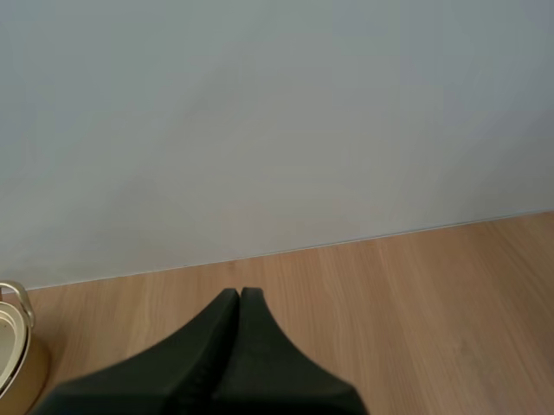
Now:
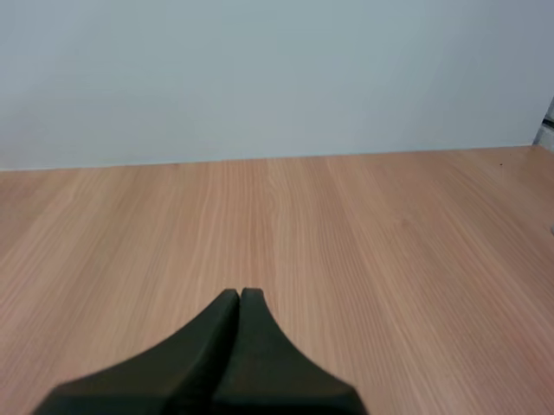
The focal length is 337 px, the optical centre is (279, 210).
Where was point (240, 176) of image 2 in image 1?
[295, 279]
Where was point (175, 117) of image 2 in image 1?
[225, 230]
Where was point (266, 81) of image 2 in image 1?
[312, 194]
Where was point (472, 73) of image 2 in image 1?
[541, 155]
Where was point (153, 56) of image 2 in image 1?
[197, 193]
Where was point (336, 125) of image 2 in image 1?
[387, 214]
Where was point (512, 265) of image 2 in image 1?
out of view
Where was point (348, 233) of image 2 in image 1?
[410, 365]
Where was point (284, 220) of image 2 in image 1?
[346, 347]
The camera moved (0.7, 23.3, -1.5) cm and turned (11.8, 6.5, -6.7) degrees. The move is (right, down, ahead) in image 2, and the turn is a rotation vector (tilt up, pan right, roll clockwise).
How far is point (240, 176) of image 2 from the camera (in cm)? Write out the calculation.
Match in image 1: (295, 279)
Lens distortion: small
Corrected for the turn = (295, 279) rotated by (-11.8, -6.5, 6.7) degrees = (243, 355)
Disparity in y = 355 − 176 = 179 px
Pixels from centre = 355 − 210 = 145 px
Depth = (focal length × move down − pixels from centre × move ahead) ÷ disparity = (337 × 23.3 − 145 × (-1.5)) ÷ 179 = (7852.1 − (-217.5)) ÷ 179 = 8069.6 ÷ 179 = 45.1 cm
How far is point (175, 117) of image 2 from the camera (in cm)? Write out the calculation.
Match in image 1: (225, 230)
Lens distortion: small
Corrected for the turn = (225, 230) rotated by (-11.8, -6.5, 6.7) degrees = (176, 294)
Disparity in y = 294 − 117 = 177 px
Pixels from centre = 294 − 210 = 84 px
Depth = (focal length × move down − pixels from centre × move ahead) ÷ disparity = (337 × 23.3 − 84 × (-1.5)) ÷ 177 = (7852.1 − (-126)) ÷ 177 = 7978.1 ÷ 177 = 45.1 cm
